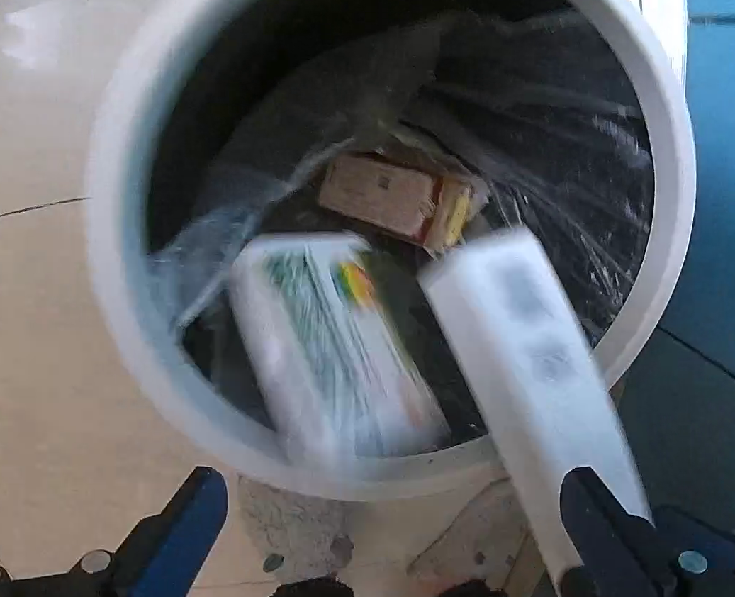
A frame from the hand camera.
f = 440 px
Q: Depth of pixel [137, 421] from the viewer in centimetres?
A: 41.8 cm
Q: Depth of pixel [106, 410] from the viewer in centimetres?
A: 40.4 cm
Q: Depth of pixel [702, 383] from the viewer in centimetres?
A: 32.0 cm
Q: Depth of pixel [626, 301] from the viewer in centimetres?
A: 19.2 cm
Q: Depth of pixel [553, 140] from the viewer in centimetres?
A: 20.9 cm
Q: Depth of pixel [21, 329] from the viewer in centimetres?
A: 34.6 cm
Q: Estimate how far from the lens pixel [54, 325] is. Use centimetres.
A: 35.6 cm
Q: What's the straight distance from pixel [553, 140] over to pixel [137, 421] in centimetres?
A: 47.0 cm
